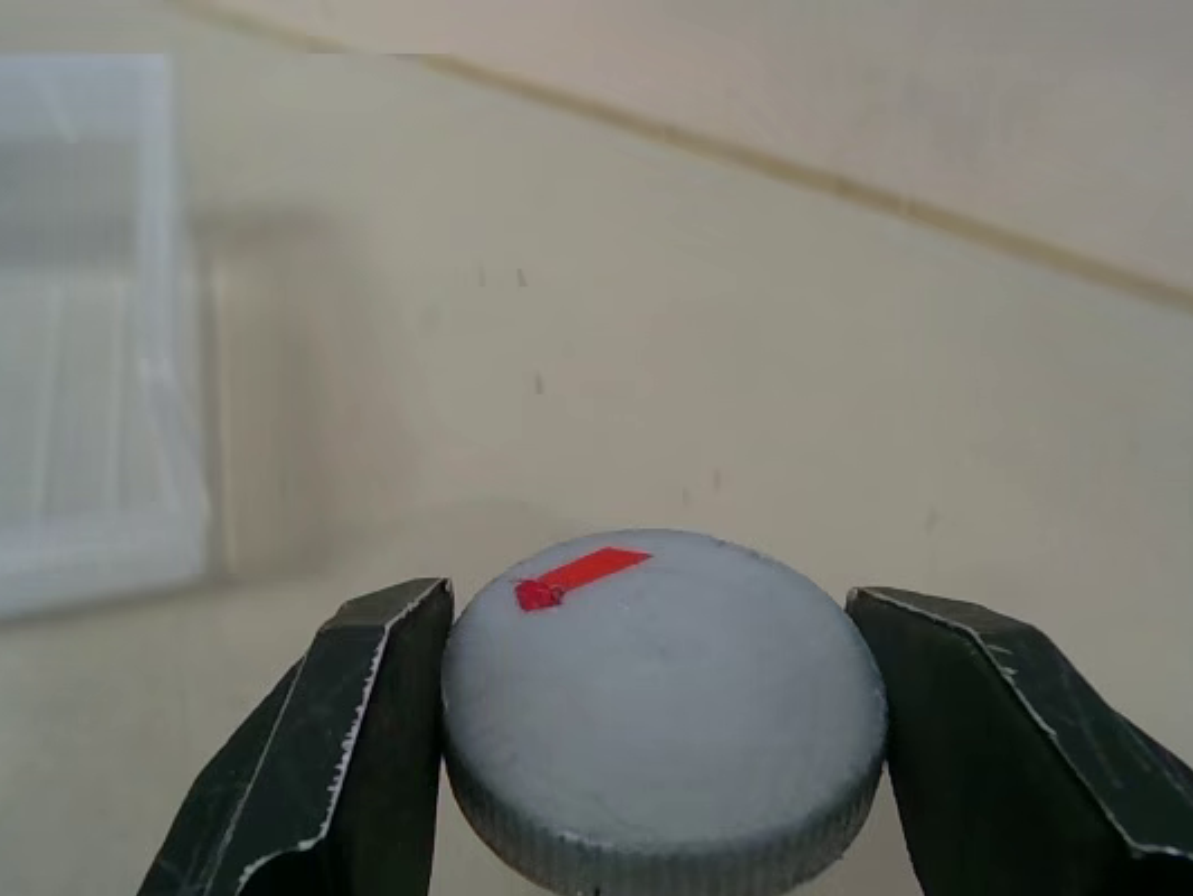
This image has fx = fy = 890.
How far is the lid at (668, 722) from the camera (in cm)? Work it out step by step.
Physical size ≈ 4.3 cm
Edge pixels: (444, 722), (885, 722)
Apparent size = 885 - 444 = 441 px
Depth = focal length * physical size / apparent size = 890 * 4.3 / 441 = 8.7 cm
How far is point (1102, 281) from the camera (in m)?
0.226
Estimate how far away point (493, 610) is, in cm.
9.6
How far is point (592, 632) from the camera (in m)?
0.092
